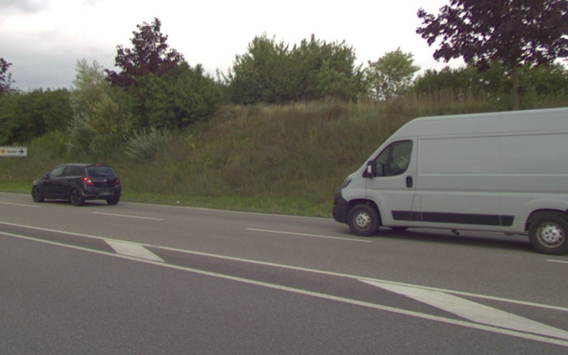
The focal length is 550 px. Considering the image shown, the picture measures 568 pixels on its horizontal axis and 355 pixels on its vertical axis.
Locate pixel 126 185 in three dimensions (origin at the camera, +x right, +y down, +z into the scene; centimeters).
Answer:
(-549, 30, 1865)

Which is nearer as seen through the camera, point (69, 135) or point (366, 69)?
point (366, 69)

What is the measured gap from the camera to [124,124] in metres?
32.3

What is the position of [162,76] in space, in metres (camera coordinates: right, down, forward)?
(-7.23, -5.80, 31.66)

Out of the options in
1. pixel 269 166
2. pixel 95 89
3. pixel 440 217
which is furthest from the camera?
pixel 95 89

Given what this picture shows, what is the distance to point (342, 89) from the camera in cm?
3077

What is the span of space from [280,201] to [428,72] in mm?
12061

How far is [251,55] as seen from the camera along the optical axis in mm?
41104

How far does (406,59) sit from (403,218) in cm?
2200

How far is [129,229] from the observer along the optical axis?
11.9 meters

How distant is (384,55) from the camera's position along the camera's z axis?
31.4 metres

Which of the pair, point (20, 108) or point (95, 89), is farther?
point (20, 108)

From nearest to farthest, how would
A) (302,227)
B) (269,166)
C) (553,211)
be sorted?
(553,211), (302,227), (269,166)

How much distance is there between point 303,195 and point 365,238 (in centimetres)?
927

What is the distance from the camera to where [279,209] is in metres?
20.0

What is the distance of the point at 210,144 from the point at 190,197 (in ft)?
16.0

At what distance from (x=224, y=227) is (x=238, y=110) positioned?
59.0ft

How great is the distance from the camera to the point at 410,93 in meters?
28.8

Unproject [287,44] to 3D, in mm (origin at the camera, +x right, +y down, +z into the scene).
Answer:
(224, -9986, 41914)

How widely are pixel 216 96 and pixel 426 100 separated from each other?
1141cm

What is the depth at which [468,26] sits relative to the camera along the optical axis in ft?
65.5

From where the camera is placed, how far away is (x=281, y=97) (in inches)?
1335

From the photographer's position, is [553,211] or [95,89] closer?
[553,211]
